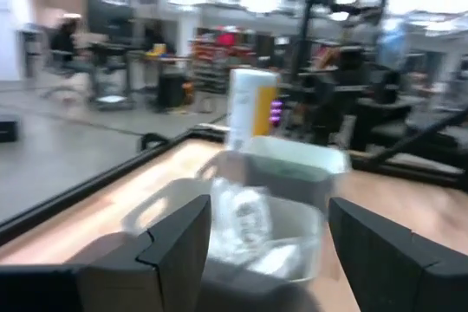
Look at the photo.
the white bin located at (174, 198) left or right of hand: Left
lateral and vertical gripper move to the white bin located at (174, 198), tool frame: Left 10 cm; down 10 cm
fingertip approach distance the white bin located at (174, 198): 20 cm
